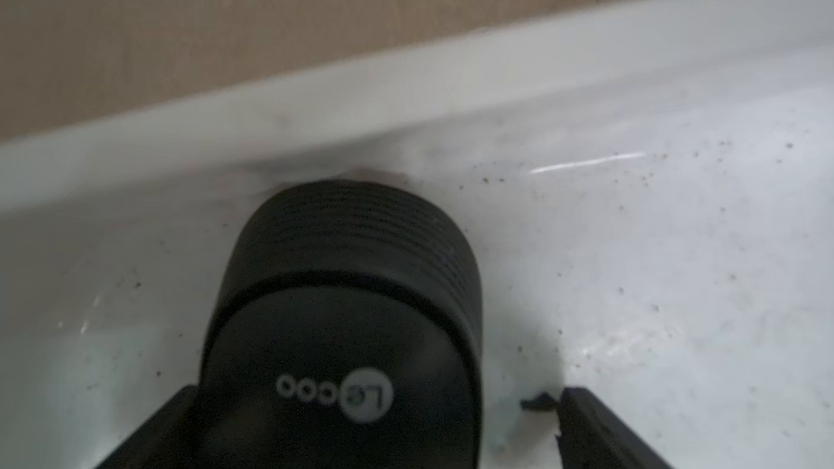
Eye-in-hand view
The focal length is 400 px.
**In the wrist-mounted camera's frame, is an up or a down shift needed to point at the black mouse located at [341, 385]?
[1] down
[2] up**
2

**Lateral offset, tool tip to the black mouse located at [341, 385], in cm?**
0.9cm to the left

**The black mouse located at [341, 385] is how far from the camera?
[1] 12.7cm
[2] 7.2cm
[3] 22.5cm
[4] 40.0cm**
2

